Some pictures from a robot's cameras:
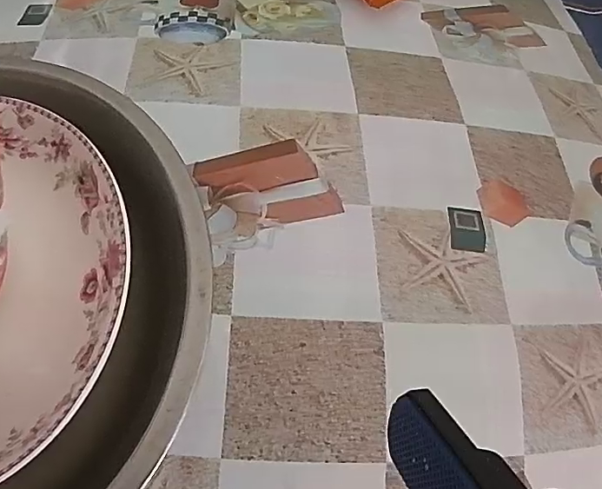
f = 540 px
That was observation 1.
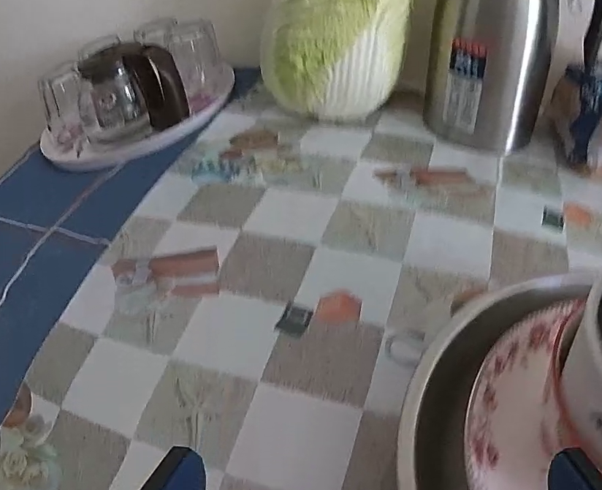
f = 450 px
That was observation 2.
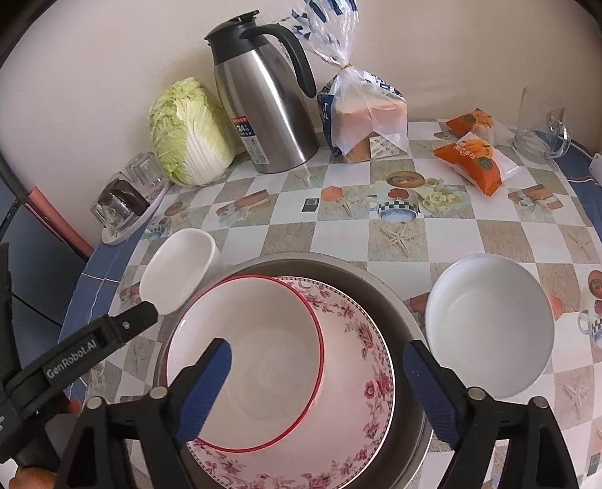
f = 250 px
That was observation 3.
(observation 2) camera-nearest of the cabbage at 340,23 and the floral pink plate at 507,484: floral pink plate
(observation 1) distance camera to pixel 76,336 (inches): 6.8
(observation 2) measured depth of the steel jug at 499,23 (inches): 13.9
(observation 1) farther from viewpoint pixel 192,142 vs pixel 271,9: pixel 271,9
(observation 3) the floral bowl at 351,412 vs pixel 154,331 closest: floral bowl at 351,412
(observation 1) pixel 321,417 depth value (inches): 8.3
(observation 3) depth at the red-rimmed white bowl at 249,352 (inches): 8.1
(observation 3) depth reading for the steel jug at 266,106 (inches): 13.2
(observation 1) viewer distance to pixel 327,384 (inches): 8.6
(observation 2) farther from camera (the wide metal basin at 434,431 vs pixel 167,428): pixel 167,428
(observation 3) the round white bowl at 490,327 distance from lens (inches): 6.5
